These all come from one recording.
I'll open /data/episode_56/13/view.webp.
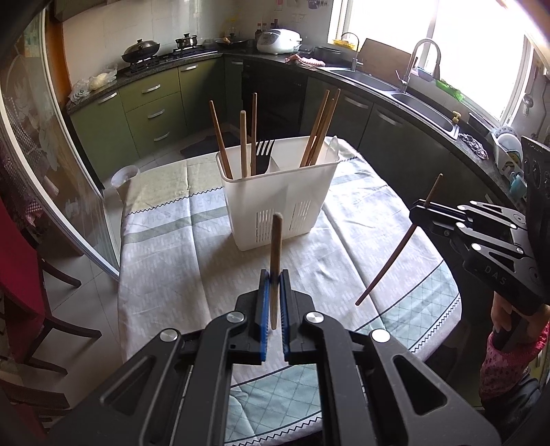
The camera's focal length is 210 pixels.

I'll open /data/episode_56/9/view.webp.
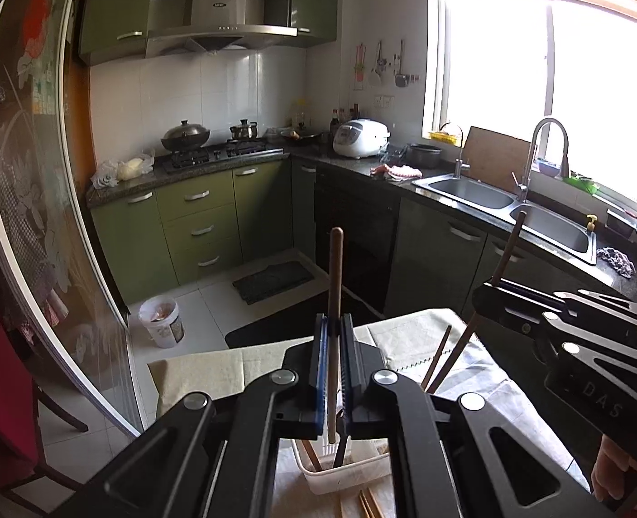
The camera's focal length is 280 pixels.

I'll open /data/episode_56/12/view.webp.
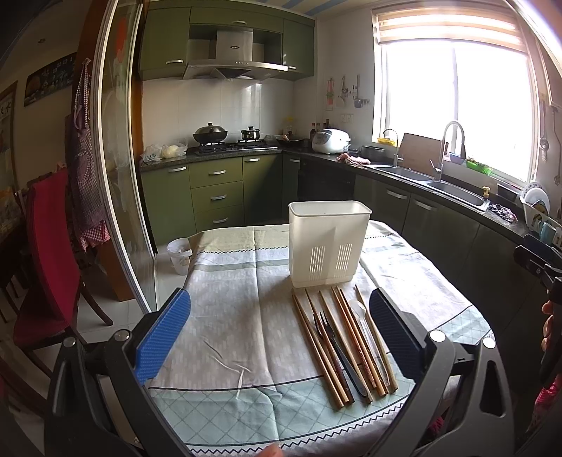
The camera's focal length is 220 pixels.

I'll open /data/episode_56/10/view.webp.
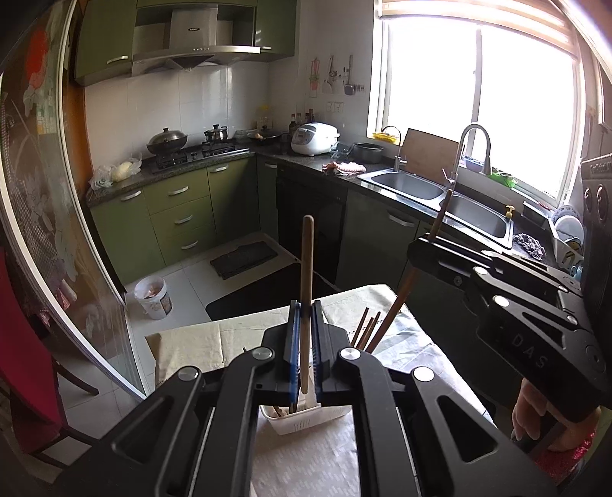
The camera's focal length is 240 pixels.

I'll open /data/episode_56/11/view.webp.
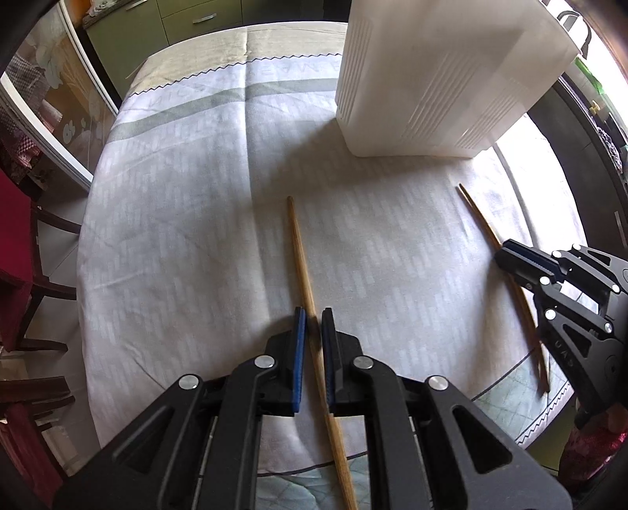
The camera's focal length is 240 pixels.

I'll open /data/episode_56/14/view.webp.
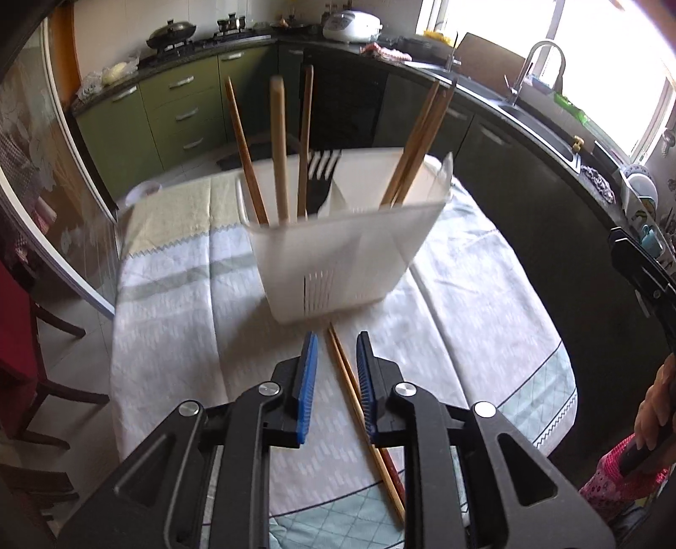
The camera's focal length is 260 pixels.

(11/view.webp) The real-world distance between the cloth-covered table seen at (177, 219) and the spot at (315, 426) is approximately 15.2 centimeters.
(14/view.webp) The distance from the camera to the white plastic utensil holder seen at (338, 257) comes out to 18.2 centimeters.
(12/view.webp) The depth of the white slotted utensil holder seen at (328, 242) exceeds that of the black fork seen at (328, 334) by 5.9 centimeters.
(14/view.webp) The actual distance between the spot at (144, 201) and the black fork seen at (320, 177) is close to 35.9 centimeters.
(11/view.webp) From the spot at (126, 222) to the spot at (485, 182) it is 29.1 centimeters.
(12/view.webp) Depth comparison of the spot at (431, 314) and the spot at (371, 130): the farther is the spot at (371, 130).
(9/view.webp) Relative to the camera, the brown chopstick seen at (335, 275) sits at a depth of 13.5 centimeters.
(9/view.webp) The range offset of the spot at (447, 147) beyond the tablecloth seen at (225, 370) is 92.1 centimeters.
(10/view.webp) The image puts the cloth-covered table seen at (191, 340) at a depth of 45.4 centimeters.
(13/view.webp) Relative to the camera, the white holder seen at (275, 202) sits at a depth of 25.9 centimeters.
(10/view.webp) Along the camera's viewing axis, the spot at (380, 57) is 117.4 centimeters out.
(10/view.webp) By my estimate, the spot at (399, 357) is 43.7 centimeters from the camera.
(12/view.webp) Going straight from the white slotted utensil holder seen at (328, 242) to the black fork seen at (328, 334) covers 15.6 centimeters.
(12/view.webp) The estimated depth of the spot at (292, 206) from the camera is 38.8 centimeters.
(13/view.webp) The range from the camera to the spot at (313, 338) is 7.2 centimeters.
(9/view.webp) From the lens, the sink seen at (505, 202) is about 100.8 centimeters away.
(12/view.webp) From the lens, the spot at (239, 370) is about 25.5 centimeters away.
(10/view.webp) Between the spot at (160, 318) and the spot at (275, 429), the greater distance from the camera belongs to the spot at (160, 318).
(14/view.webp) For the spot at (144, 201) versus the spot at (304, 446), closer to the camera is the spot at (304, 446).
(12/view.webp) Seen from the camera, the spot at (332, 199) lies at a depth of 149.1 centimeters.
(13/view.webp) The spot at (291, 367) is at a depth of 23.6 centimeters.
